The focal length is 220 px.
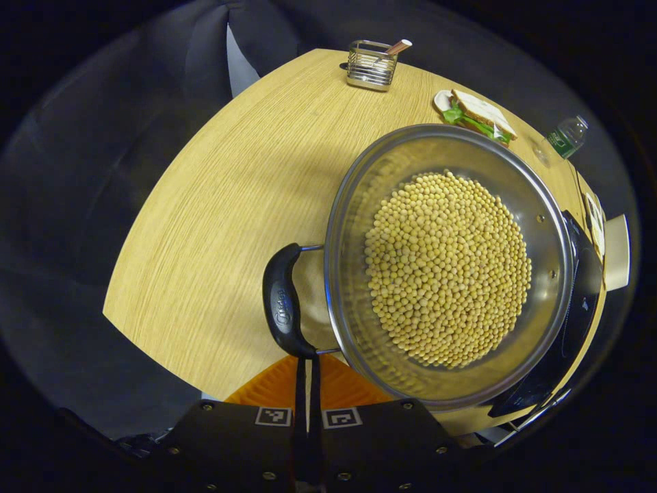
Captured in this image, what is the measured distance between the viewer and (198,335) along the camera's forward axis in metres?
0.174

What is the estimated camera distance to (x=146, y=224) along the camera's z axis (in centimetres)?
19.6

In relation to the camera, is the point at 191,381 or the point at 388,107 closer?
the point at 191,381

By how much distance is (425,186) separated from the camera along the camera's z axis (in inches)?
8.23

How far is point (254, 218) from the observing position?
205 mm

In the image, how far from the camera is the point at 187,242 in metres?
0.195

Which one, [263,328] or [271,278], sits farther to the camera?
[263,328]

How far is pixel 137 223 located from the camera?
195 millimetres

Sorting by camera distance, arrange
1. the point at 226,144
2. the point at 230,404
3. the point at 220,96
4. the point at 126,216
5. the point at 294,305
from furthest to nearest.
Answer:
1. the point at 220,96
2. the point at 126,216
3. the point at 226,144
4. the point at 294,305
5. the point at 230,404

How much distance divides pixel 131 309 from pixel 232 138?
0.283m

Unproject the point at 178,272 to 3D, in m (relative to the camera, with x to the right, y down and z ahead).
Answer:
(-0.157, 0.032, 0.187)

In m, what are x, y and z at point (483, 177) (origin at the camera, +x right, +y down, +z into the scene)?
(0.189, -0.092, 0.198)

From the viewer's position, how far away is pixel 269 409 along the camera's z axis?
0.063 m

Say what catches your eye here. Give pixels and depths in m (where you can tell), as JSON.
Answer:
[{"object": "wooden table", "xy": [224, 205], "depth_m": 0.207}, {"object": "black induction cooktop", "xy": [573, 322]}, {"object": "steel pot", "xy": [348, 274]}]

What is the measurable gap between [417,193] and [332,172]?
9.5 cm

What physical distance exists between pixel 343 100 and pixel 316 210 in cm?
22.0

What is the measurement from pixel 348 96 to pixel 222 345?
16.29 inches

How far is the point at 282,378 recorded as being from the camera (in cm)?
9.7
